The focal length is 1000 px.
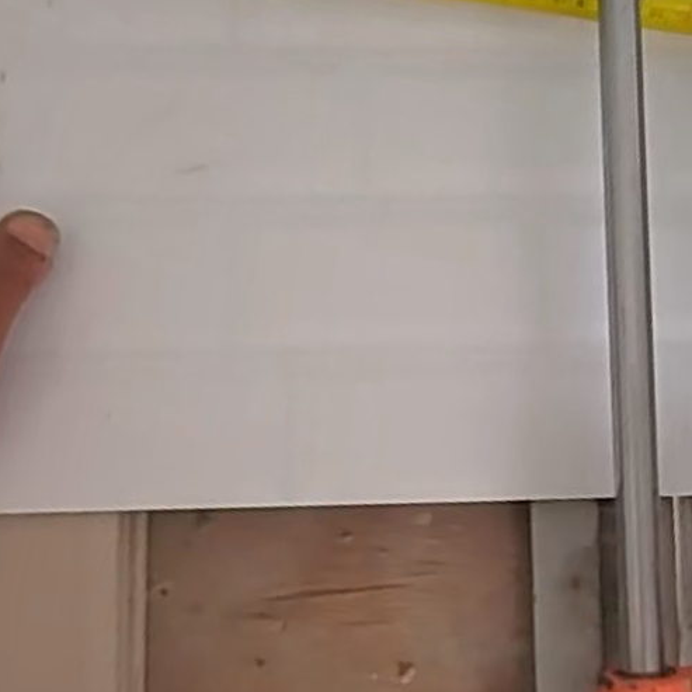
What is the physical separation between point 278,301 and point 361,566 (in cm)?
11.8

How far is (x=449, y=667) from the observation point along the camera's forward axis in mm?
425

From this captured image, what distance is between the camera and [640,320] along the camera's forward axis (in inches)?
13.64

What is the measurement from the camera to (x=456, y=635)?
427 millimetres

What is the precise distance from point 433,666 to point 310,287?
6.63 inches

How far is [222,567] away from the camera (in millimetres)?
432

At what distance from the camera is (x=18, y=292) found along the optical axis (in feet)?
1.29

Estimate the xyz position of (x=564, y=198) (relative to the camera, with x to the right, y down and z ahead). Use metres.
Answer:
(0.090, -0.060, 0.400)

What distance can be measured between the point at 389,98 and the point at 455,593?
0.686 ft

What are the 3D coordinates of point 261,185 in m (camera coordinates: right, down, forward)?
(-0.032, -0.065, 0.414)

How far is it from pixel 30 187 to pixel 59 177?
0.038 feet

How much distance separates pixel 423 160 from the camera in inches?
16.14

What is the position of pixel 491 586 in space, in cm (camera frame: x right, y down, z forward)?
(6.4, 10.3, 42.6)

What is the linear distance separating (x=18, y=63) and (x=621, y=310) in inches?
10.24

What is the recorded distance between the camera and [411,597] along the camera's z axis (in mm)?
429

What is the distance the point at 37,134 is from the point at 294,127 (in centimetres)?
10.1

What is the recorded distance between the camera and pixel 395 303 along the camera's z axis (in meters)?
0.41

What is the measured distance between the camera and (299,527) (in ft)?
1.42
